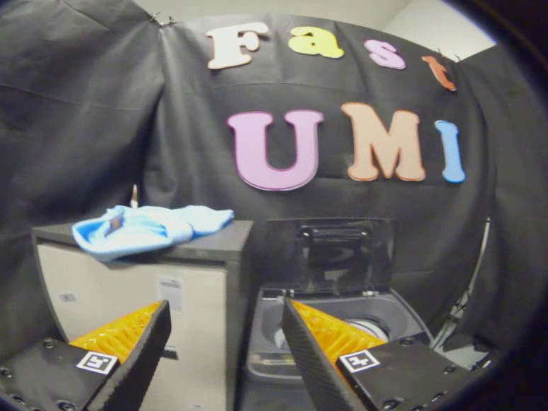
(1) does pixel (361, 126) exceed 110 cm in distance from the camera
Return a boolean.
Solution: False
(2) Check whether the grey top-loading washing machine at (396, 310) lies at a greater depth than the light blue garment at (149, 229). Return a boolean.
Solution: True
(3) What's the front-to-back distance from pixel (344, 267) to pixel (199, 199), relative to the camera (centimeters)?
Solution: Pixel (199, 199) sits 22.6 cm further back.
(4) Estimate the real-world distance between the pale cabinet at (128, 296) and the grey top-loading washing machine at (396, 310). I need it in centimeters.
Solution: They're about 54.3 cm apart.
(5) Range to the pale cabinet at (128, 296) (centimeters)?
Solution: Looks like 25.2 cm.
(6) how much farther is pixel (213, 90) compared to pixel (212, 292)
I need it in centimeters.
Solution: About 52.6 cm further away.
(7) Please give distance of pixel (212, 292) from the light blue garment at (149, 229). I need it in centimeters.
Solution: roughly 12.1 cm
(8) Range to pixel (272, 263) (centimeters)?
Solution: Close to 58.7 cm.
